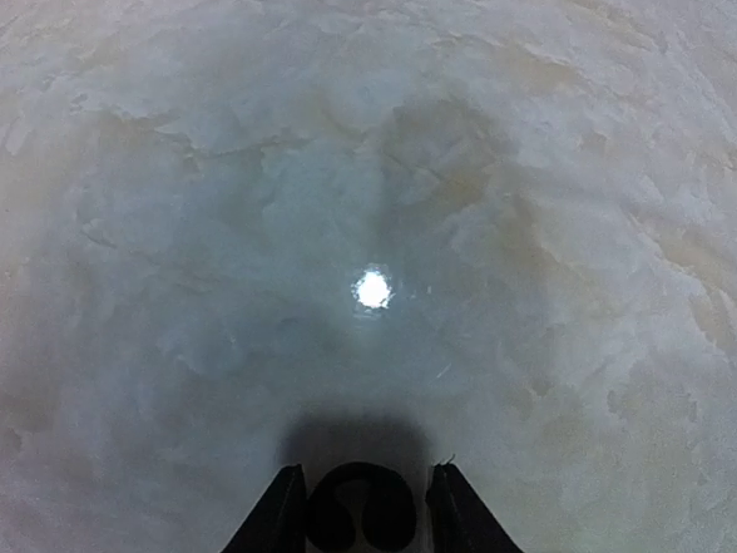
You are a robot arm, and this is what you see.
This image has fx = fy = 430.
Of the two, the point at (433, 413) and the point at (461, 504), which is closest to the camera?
the point at (461, 504)

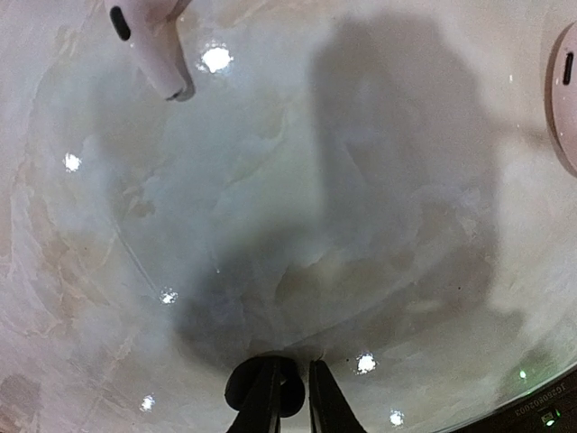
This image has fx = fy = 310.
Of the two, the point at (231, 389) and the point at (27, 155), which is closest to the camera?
the point at (27, 155)

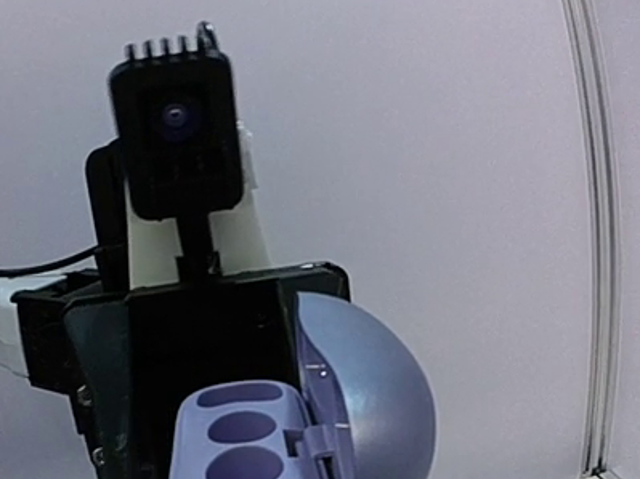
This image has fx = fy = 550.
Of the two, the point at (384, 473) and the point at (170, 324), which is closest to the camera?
the point at (384, 473)

